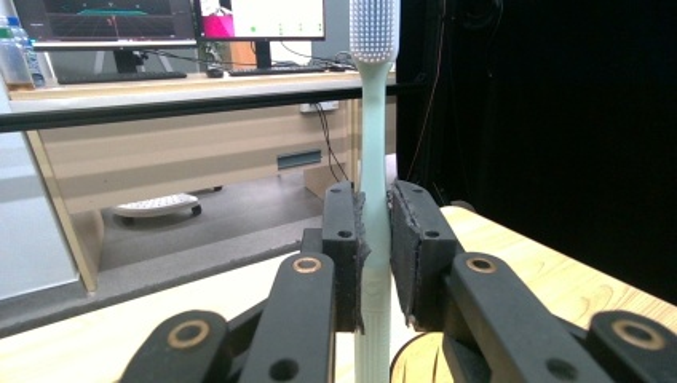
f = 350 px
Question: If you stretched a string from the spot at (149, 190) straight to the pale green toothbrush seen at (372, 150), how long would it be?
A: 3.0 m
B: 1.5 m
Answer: B

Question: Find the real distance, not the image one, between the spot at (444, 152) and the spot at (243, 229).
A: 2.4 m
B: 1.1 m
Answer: B

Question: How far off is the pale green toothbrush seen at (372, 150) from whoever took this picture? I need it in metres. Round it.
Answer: 0.1 m.

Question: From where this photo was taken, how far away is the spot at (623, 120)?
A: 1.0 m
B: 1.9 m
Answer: A

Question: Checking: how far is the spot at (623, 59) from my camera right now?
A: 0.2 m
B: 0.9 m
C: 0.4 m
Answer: B

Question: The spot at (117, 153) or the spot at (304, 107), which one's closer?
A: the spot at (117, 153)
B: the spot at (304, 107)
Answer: A

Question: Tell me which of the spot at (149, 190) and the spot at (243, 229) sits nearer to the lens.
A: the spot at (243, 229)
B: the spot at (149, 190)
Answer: B

